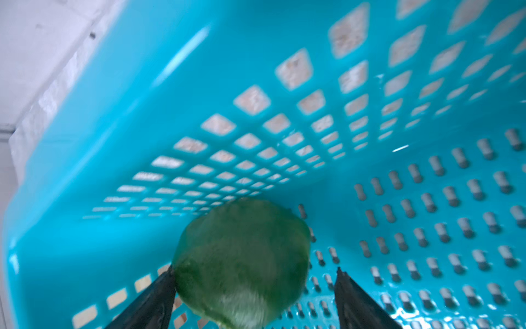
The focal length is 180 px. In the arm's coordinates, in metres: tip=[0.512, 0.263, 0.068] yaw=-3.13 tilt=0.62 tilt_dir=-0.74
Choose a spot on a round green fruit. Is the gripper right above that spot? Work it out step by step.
Round green fruit: pixel (241, 262)
Spot straight below the gripper: (257, 276)
Gap right in the image ≈ -0.005 m
Gap up in the image ≈ 0.009 m
Image right, in the arm's axes = (cos(yaw), sin(yaw)) = (cos(-3.13), sin(-3.13)) = (-1.000, -0.012)
Image up, in the arm's axes = (-sin(yaw), cos(yaw)) = (0.012, -1.000)
Move = gap right · image right + gap up · image up = -0.005 · (-1.000, -0.012) + 0.009 · (0.012, -1.000) = (0.005, -0.009) m
Target = tip + move = (0.512, 0.263) + (0.005, -0.009) = (0.517, 0.254) m
Length of the move = √(0.005² + (-0.009)²) = 0.010 m
Lined up (within 0.02 m)? 0.010 < 0.02, so yes
